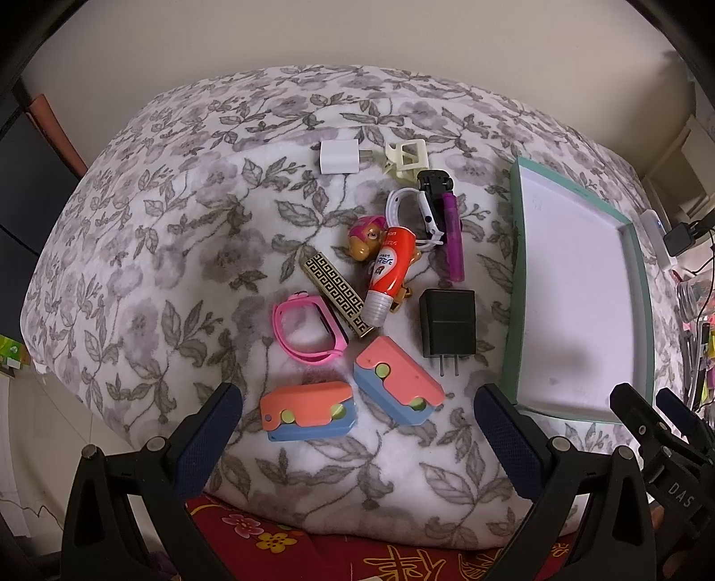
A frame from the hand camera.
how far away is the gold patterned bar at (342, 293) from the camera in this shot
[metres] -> 0.218 metres, roughly.
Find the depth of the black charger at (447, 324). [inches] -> It's roughly 7.7 inches from the lens.
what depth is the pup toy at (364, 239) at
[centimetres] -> Roughly 21.7 centimetres from the viewpoint.
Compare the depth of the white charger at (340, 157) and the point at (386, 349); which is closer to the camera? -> That would be the point at (386, 349).
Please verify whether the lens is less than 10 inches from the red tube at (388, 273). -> yes
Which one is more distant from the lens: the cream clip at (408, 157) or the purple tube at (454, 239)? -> Looks like the cream clip.
